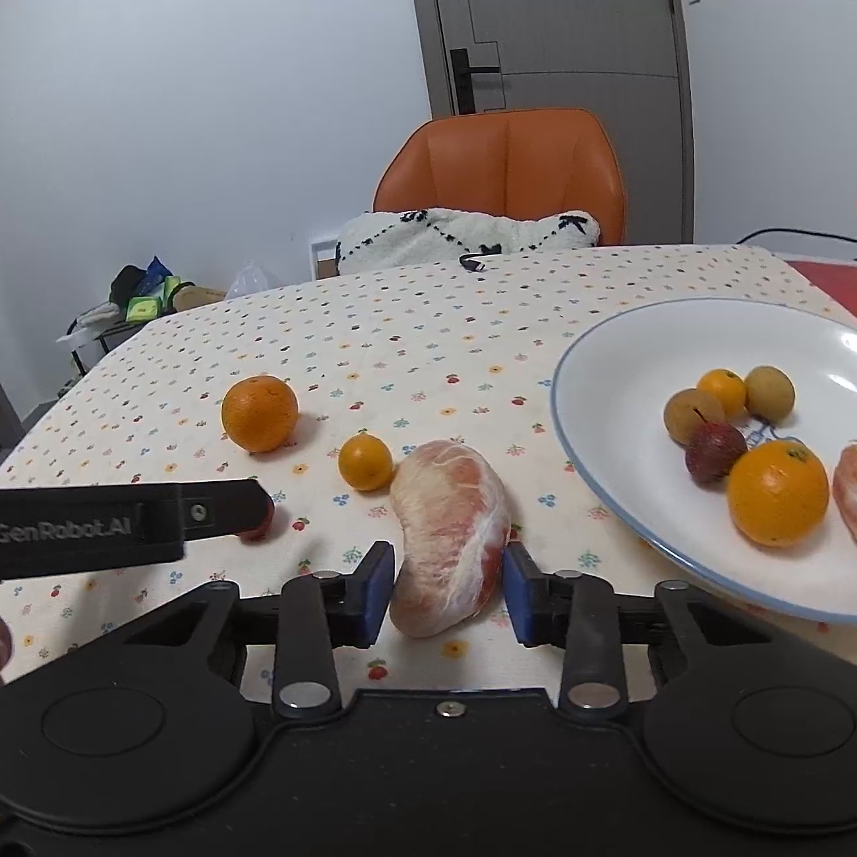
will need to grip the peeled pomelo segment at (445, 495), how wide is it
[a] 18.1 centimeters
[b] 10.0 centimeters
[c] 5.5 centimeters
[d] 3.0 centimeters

[d] 3.0 centimeters

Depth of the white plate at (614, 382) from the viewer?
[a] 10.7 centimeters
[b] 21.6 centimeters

[b] 21.6 centimeters

